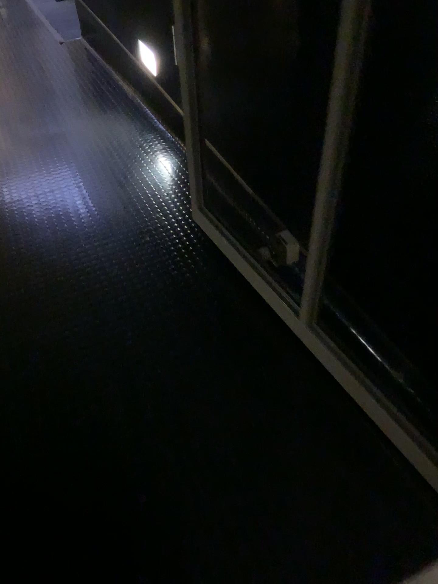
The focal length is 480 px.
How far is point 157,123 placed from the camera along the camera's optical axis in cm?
273

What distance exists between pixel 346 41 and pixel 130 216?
4.48ft

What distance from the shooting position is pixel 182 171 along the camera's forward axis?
2.28m

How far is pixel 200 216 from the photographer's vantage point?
69.7 inches

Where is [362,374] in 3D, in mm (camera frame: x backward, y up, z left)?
(-1274, -232, -381)

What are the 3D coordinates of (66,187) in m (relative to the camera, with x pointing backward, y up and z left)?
(-2.30, 0.47, 0.72)

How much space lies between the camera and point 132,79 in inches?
118

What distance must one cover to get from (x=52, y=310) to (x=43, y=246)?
40 cm

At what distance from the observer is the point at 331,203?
42.6 inches

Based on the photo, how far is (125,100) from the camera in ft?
9.98

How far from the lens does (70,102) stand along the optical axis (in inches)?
122

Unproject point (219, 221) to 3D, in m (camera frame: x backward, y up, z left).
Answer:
(-1.73, 0.23, 0.00)

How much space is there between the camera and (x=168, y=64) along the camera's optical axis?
2.66 m

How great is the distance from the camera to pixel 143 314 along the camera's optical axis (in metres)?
1.62
